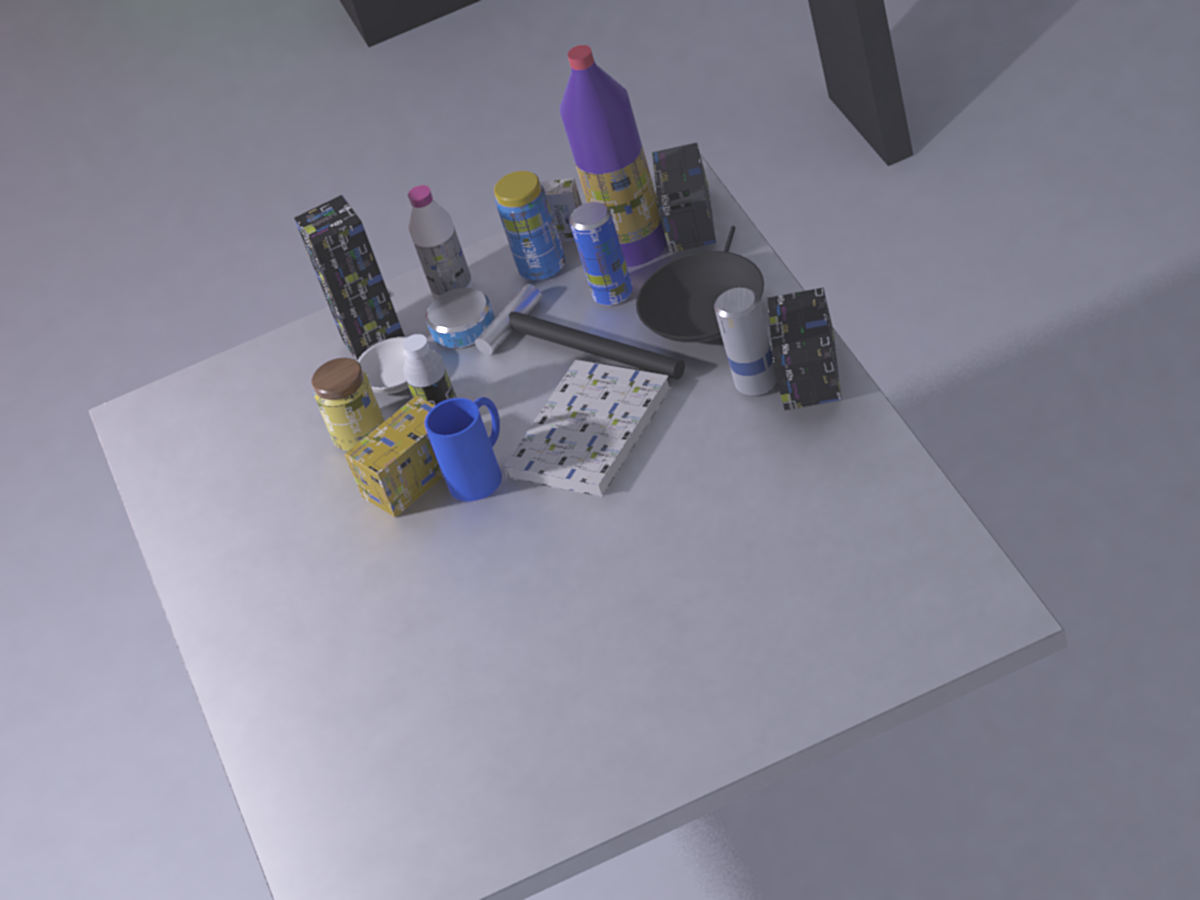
Checking: how far is the bowl at (x=693, y=294) from my camera right now? Roughly is fine.
3.4 m.
Checking: how far is the jar at (x=346, y=401) from my camera right now? Roughly is fine.
3.3 m.
Checking: how far is pixel (x=647, y=385) from my camera right now? Roughly is fine.
3.3 m.
Checking: how far is the bottle at (x=437, y=244) from my camera right now? Roughly is fine.
3.4 m.
Checking: how far is pixel (x=412, y=264) from my camera right now? Roughly is fine.
4.9 m.
Checking: how far is pixel (x=611, y=286) from my camera right now? Roughly is fine.
3.4 m.
